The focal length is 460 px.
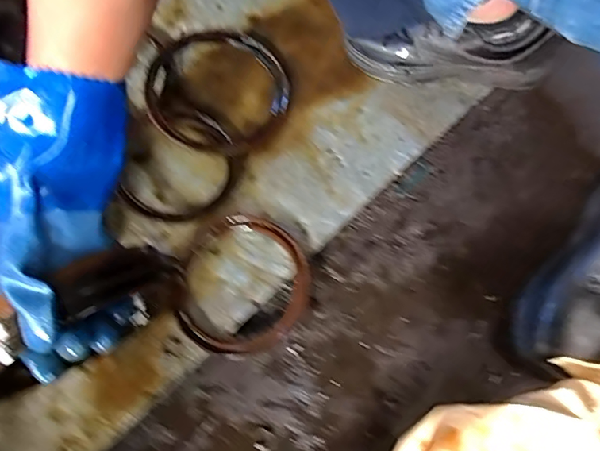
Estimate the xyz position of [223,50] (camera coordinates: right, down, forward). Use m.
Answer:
(-0.109, -0.249, 0.660)

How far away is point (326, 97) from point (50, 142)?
0.379 m

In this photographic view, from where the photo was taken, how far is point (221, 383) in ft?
1.740

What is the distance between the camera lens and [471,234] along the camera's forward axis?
0.563m

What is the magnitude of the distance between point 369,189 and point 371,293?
127 millimetres

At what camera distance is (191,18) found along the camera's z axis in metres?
0.661

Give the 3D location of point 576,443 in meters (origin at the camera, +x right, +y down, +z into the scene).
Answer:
(0.220, 0.173, 0.369)

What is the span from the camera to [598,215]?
1.715 feet

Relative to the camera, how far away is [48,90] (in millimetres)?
333

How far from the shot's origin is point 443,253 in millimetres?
557

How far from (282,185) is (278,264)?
11.0cm

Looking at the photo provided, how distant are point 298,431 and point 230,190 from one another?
0.976 feet

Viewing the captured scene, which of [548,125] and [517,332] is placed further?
[548,125]

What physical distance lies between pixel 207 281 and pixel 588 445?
401 millimetres

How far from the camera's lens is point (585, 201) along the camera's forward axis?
0.569 m

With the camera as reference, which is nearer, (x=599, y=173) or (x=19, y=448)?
(x=19, y=448)

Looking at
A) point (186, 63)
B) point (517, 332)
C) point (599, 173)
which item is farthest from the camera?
point (186, 63)

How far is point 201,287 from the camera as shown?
55.1 cm

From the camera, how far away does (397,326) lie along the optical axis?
540 mm

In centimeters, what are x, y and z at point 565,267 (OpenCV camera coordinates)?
(29.1, 4.6, 50.9)

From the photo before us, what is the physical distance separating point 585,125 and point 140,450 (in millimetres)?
677

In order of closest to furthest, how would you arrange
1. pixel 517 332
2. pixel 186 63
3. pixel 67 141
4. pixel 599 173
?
pixel 67 141
pixel 517 332
pixel 599 173
pixel 186 63
